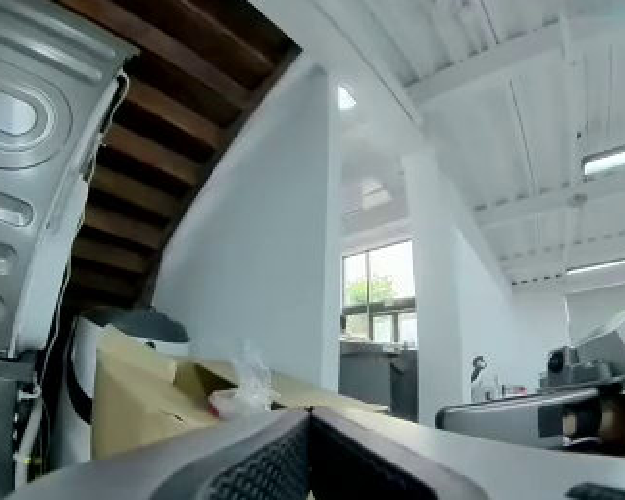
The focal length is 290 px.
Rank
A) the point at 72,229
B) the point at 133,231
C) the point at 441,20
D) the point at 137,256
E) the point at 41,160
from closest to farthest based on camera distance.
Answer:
the point at 41,160 < the point at 72,229 < the point at 441,20 < the point at 133,231 < the point at 137,256

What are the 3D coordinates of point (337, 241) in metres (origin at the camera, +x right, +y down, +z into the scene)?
(0.097, -0.034, 1.128)

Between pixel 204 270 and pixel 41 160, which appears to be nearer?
pixel 41 160

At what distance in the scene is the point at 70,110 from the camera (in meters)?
0.523

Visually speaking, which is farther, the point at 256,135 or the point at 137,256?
the point at 137,256

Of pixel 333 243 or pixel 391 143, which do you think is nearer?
pixel 333 243

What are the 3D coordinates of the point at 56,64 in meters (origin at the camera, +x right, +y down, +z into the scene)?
(-0.608, -0.465, 0.497)

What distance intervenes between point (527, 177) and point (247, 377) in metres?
3.146

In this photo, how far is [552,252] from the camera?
3.781 metres

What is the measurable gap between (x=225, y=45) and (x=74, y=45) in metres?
0.989

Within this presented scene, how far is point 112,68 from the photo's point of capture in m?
0.613

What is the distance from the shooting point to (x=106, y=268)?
1.881 metres

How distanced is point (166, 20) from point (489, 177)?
112.67 inches

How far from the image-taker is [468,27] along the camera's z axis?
4.479 ft

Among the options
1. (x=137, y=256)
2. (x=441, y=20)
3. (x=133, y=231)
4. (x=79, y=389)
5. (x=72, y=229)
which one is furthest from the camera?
(x=137, y=256)

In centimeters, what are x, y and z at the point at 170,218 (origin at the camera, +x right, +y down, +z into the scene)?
(-95.1, -22.3, 182.2)

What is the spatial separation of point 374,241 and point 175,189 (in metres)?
2.953

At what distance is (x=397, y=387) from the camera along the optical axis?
59.54 inches

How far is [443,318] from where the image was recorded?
1.512 metres

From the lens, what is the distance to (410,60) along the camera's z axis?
1.633m

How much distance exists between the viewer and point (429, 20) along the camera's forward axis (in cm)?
136.9

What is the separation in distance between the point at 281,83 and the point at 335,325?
1.466 meters

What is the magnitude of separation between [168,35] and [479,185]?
287.1 centimetres
